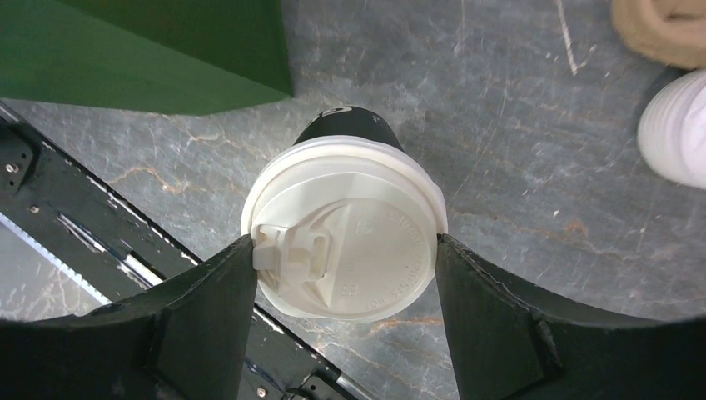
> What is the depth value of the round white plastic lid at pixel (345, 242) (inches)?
5.5 inches
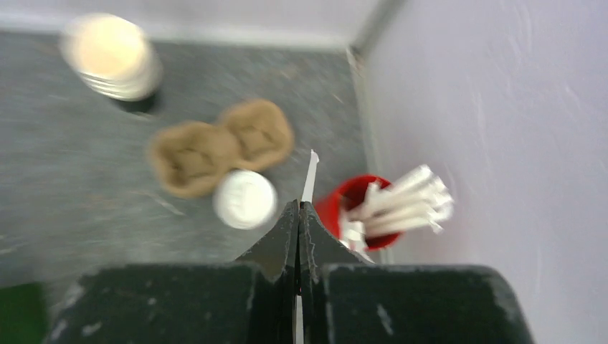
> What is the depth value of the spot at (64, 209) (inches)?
19.1 inches
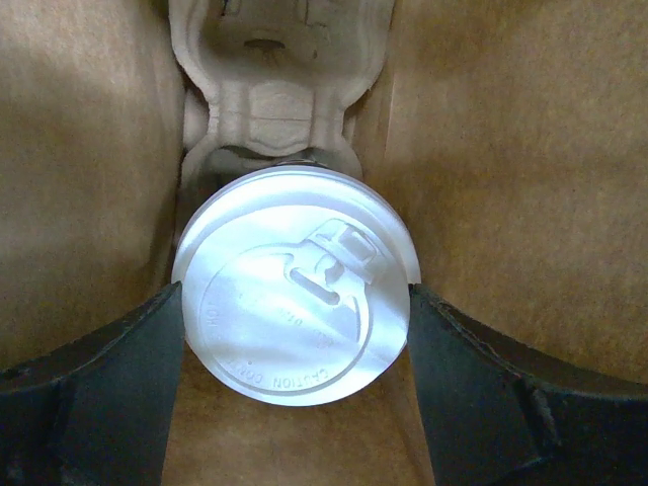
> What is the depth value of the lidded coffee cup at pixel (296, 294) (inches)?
5.7 inches
